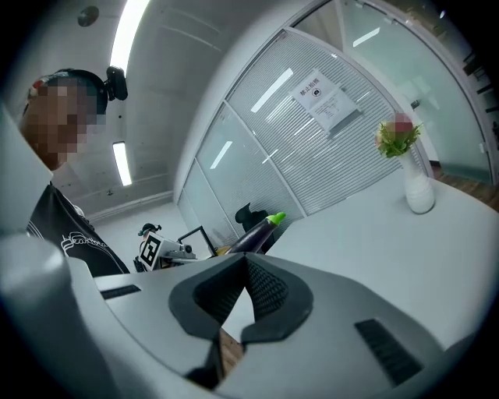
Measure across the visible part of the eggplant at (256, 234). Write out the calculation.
Actual size ≈ 3.2 cm
Endpoints: (251, 228), (264, 242)
Size in the image = √((264 - 251)² + (242 - 228)²) = 19 px
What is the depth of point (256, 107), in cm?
107.7
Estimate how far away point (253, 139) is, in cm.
121.7
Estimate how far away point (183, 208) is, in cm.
327.4
